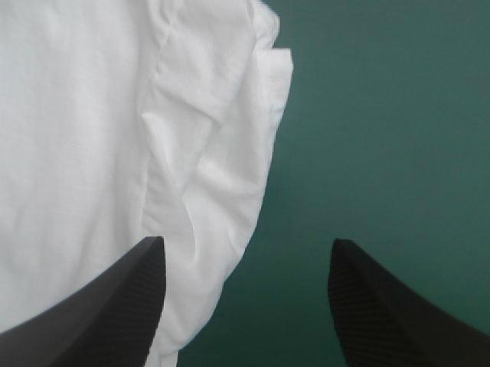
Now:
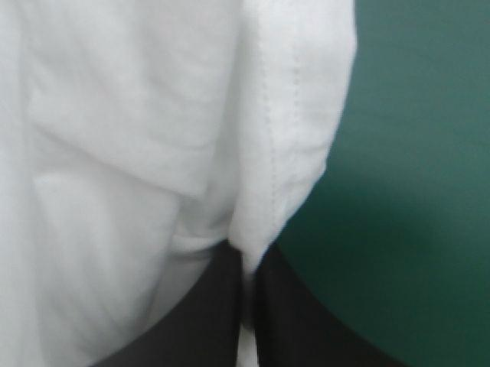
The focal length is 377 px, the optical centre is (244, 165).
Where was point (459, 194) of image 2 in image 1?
[335, 151]
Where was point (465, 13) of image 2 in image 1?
[337, 77]
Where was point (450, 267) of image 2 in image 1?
[332, 185]
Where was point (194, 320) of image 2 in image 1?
on the gripper
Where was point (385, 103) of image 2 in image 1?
[306, 108]
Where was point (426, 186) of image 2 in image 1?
[322, 146]
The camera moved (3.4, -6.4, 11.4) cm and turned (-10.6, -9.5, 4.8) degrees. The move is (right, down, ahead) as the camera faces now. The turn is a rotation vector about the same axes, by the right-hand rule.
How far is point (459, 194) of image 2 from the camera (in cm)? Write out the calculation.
Same point in image 1: (335, 151)
Lens distortion: small
Corrected for the turn = (335, 151) rotated by (10.6, 9.5, -4.8) degrees = (403, 66)
Disparity in y = 66 − 194 = -128 px
Pixels from centre = 66 − 165 = -99 px
Depth = (focal length × move down − pixels from centre × move ahead) ÷ disparity = (377 × (-6.4) − (-99) × 11.4) ÷ (-128) = (-2412.8 − (-1128.6)) ÷ (-128) = -1284.2 ÷ (-128) = 10.0 cm
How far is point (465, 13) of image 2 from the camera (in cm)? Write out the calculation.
Same point in image 1: (337, 77)
Lens distortion: small
Corrected for the turn = (337, 77) rotated by (10.6, 9.5, -4.8) degrees = (404, -20)
Disparity in x = 404 − 465 = -61 px
Pixels from centre = 404 − 244 = 160 px
Depth = (focal length × move right − pixels from centre × move ahead) ÷ disparity = (377 × 3.4 − 160 × 11.4) ÷ (-61) = (1281.8 − 1824) ÷ (-61) = -542.2 ÷ (-61) = 8.9 cm
